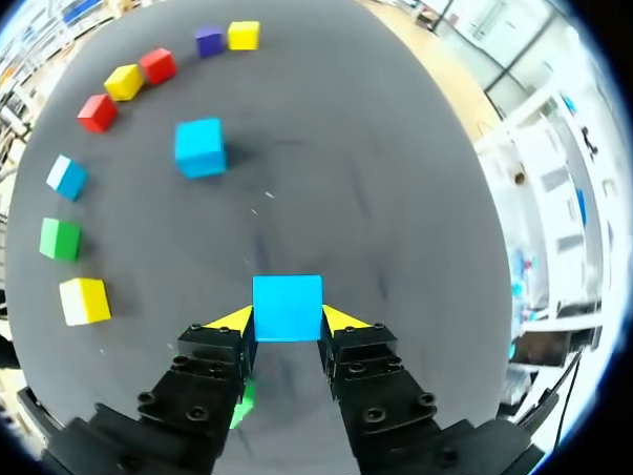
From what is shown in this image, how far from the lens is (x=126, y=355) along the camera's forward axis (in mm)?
102

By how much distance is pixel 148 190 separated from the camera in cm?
13.1

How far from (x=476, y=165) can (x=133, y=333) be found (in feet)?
1.32

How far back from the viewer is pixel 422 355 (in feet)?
0.52

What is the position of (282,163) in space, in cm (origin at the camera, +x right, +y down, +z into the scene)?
(-2.5, -5.7, 16.2)

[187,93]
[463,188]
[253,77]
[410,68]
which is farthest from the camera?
[410,68]

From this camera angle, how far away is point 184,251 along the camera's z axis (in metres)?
0.13

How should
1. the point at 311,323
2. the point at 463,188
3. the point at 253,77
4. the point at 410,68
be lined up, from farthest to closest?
1. the point at 410,68
2. the point at 463,188
3. the point at 253,77
4. the point at 311,323

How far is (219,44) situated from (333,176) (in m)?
0.21

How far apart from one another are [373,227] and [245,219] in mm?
96

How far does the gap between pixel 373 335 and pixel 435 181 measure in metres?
0.18

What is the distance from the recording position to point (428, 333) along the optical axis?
0.540ft

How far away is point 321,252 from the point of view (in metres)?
0.15

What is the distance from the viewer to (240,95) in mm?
166

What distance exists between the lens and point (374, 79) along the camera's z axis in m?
0.21

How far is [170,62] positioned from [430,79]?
1.205ft

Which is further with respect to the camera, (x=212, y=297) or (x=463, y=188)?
(x=463, y=188)

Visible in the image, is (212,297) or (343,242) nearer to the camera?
(212,297)

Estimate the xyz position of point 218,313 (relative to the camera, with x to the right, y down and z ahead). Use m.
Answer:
(-0.063, 0.051, 0.130)

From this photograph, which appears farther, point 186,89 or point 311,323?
point 186,89

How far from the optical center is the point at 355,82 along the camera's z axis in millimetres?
204

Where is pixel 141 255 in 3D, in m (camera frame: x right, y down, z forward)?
(-0.124, 0.015, 0.122)

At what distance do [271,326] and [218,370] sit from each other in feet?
0.12
